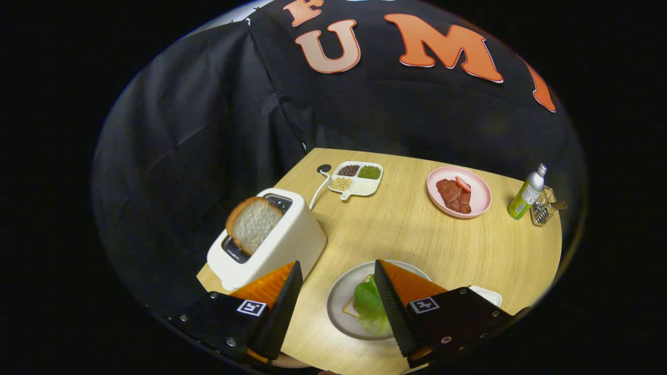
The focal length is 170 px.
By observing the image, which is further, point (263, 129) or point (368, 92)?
point (263, 129)

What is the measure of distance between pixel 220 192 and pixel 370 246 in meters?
0.79

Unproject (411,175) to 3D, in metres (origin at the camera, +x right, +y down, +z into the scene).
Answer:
(0.235, -0.070, 0.509)

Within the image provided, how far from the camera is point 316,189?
54.5 centimetres

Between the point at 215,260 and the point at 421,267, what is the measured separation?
386mm

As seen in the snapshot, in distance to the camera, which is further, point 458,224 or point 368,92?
point 368,92

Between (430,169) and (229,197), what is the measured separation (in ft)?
3.08

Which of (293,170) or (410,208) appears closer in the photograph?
(410,208)

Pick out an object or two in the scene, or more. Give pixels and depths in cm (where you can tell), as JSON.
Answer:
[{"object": "green bottle", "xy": [526, 194]}, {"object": "small wire basket", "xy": [543, 207]}, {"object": "white tray", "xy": [490, 296]}, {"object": "round wooden table", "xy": [417, 234], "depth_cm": 35.5}, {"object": "white toaster", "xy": [276, 245], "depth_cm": 22.4}, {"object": "leafy greens", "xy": [370, 307], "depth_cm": 21.8}]

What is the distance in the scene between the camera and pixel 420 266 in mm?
296

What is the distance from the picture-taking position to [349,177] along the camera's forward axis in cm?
53.1

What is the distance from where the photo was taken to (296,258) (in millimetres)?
270

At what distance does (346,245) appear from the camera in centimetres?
37.5

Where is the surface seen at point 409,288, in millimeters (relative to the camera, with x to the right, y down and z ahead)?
(46, 70, 88)

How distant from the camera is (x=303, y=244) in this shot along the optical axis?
0.927 ft

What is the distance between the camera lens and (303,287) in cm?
30.8

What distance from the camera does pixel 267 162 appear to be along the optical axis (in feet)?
2.96

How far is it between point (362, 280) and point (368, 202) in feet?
0.79
